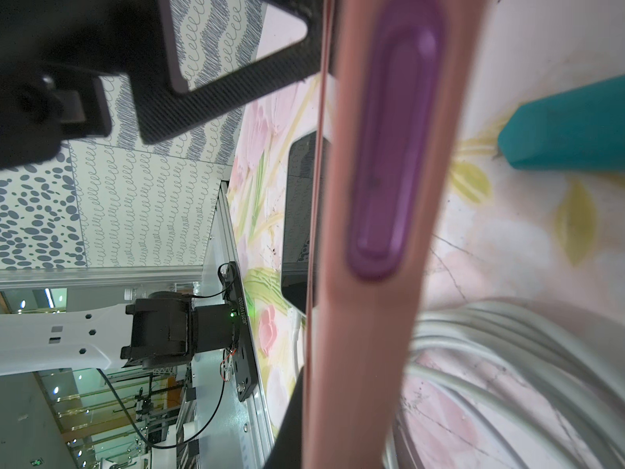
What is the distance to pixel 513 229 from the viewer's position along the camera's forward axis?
0.344 ft

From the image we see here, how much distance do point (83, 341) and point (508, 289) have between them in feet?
1.336

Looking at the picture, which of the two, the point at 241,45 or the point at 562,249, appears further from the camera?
the point at 241,45

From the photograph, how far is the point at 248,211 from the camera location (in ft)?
1.386

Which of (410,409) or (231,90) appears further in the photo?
(410,409)

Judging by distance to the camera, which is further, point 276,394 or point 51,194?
point 51,194

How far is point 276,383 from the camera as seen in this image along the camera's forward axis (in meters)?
0.304

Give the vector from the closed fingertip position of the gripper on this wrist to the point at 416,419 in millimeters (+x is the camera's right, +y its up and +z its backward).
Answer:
(53, -45, -46)

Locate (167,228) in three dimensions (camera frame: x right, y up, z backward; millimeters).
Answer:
(-352, 15, -648)

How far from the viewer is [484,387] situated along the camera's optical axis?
114 millimetres

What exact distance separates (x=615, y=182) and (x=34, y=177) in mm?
710

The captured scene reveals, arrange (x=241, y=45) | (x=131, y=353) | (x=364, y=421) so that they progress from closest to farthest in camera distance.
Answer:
(x=364, y=421)
(x=131, y=353)
(x=241, y=45)

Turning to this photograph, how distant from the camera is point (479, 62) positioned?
118 millimetres

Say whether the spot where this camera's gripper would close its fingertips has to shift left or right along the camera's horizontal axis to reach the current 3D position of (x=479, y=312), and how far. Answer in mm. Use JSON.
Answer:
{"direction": "right", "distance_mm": 68}

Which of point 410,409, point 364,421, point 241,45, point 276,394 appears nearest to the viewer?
point 364,421

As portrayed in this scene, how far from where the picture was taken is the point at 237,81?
0.086 meters

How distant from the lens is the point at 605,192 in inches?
3.25

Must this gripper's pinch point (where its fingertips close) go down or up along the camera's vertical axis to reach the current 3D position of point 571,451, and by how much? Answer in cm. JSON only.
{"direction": "down", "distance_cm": 2.0}

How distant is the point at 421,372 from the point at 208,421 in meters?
0.615

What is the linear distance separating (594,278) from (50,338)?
0.442 metres

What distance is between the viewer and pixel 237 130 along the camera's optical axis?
0.537 m

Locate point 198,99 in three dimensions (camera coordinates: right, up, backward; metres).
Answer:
(-0.038, 0.042, -0.088)

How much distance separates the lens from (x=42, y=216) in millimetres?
526

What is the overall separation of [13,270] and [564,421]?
2.914 feet

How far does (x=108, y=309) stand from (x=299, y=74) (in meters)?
0.376

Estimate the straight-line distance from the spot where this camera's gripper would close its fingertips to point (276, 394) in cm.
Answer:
24.4

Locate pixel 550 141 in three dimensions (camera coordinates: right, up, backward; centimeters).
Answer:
(8.2, 3.0, -8.8)
